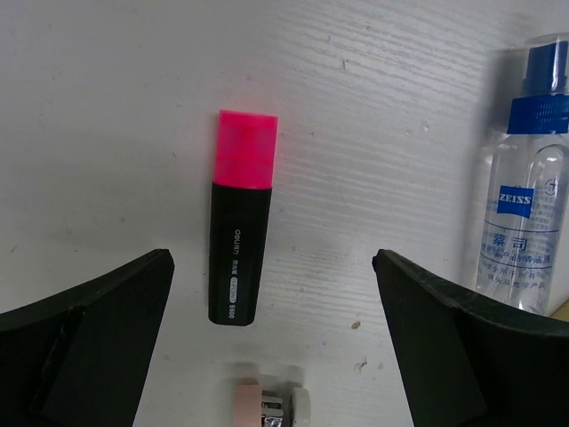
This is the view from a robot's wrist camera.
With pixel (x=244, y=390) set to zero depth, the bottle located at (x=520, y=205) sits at -3 cm.
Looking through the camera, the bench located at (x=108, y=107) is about 16 cm away.
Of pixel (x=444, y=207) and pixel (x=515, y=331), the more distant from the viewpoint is pixel (x=444, y=207).
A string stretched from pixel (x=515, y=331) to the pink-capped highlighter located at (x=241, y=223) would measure 12 cm.
